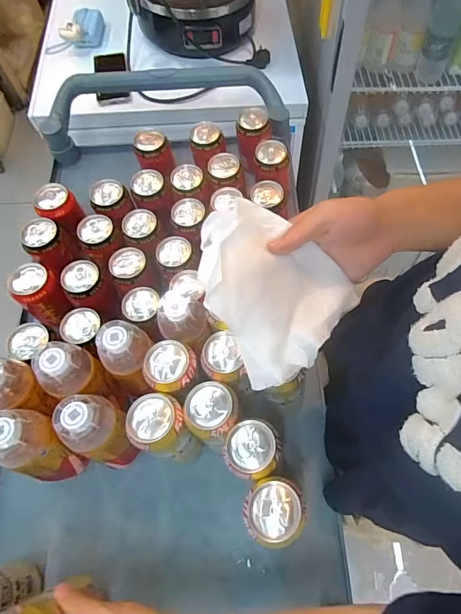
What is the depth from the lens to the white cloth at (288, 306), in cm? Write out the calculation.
Edges: (220, 207), (311, 367)
Actual size parallel to the image plane ≈ 16.5 cm
Size in the image = √((311 − 220)² + (367 − 207)²) = 184 px
Focal length ≈ 410 px
Depth = focal length × actual size ÷ size in the image = 410 × 16.5 ÷ 184 = 36.8 cm
